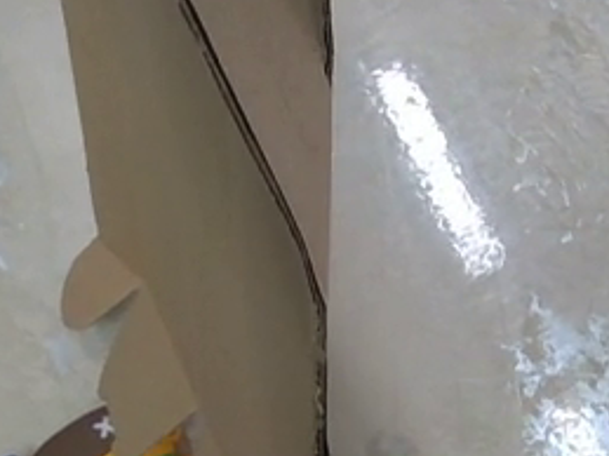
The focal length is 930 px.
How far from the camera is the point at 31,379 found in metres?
0.42

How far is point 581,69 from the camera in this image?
40.9 centimetres

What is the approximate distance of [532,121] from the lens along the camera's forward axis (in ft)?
1.34

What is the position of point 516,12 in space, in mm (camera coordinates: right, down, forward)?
(93, -93, 422)

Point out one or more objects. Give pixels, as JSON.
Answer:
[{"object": "cardboard", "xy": [196, 149]}]

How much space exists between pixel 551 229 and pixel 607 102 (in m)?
0.06

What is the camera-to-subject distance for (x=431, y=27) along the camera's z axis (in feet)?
1.40

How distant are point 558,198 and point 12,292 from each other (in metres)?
0.25

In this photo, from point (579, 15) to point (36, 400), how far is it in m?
0.29

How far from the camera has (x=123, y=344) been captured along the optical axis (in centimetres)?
40.5

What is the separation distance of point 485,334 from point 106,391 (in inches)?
6.47

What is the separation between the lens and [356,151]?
0.42m

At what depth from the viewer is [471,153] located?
0.41 m

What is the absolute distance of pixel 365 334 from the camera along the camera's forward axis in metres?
0.40

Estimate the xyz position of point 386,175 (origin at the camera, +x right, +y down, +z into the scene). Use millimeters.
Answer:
(36, -22, 414)
